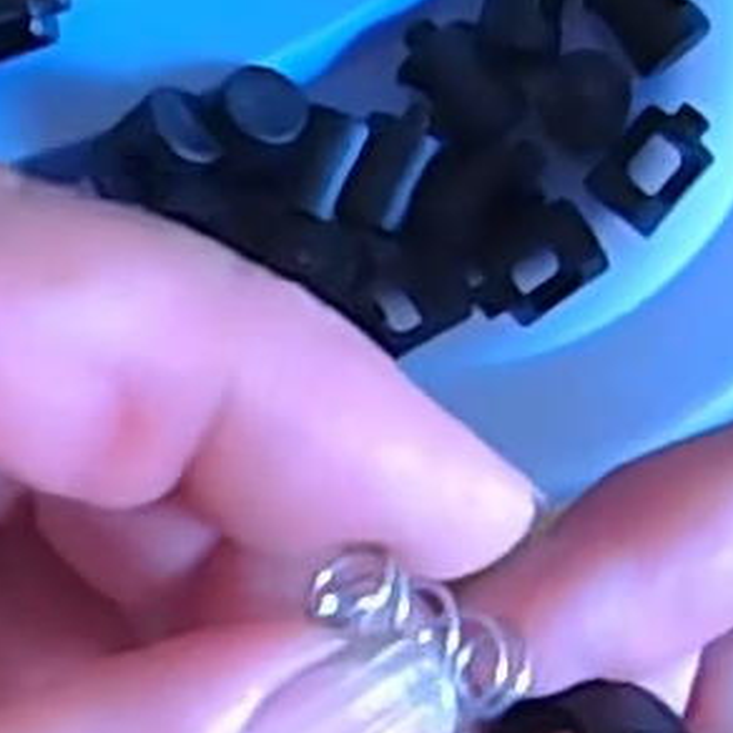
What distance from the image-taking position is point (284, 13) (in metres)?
0.19

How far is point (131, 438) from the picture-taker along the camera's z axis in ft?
0.33

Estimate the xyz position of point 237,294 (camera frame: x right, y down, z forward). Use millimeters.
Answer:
(-8, -4, 102)

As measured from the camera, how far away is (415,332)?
0.19m

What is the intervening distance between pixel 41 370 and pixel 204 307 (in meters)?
0.01

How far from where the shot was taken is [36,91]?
19.1 cm

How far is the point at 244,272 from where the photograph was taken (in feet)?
0.34

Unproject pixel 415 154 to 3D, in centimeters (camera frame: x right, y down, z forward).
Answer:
(0.5, -2.4, 18.7)

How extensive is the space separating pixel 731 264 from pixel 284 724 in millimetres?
90

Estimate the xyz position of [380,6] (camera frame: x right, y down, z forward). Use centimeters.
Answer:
(0.2, -4.1, 18.9)

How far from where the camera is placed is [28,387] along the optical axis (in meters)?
0.10

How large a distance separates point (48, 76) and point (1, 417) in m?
0.10

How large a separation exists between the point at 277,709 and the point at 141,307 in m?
0.03

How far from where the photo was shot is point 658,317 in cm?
17.7

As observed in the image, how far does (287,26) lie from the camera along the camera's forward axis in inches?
7.45

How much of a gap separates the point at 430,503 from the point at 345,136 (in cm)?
8.8

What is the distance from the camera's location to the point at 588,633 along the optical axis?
0.389 feet
